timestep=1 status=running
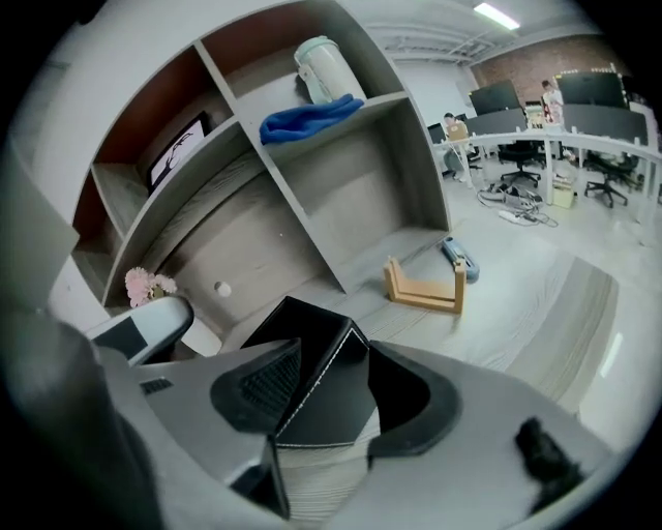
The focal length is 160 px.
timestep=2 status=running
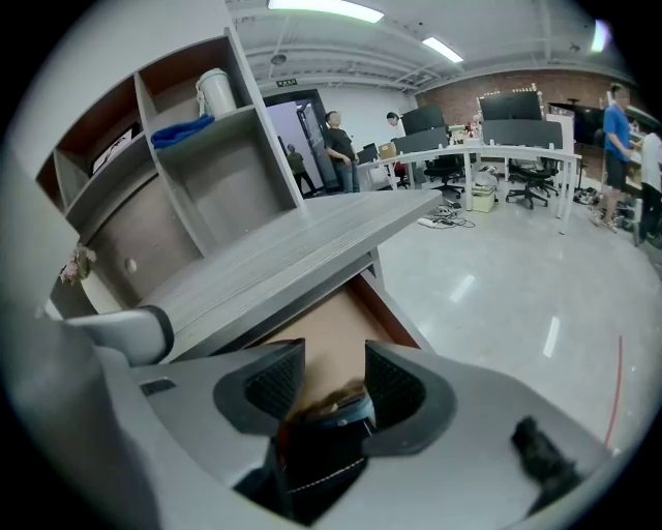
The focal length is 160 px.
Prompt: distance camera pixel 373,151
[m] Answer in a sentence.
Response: Pixel 373,151 sits about 2.297 m away.

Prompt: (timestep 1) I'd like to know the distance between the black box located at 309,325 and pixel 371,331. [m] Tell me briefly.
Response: roughly 0.120 m

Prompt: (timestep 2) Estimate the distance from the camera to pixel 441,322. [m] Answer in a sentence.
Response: Pixel 441,322 sits about 0.698 m away.

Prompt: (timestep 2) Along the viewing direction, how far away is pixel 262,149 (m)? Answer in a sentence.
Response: The camera is 0.361 m from pixel 262,149.

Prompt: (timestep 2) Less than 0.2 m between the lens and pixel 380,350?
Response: Yes.

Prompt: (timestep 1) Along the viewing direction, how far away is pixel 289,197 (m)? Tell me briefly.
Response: Around 0.202 m.

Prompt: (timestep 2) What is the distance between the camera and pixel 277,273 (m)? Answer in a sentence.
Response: It's roughly 0.104 m from the lens.

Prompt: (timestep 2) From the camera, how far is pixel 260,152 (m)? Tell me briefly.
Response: Maybe 0.382 m.

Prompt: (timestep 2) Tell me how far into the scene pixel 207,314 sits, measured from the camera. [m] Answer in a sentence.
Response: I'd estimate 0.089 m.

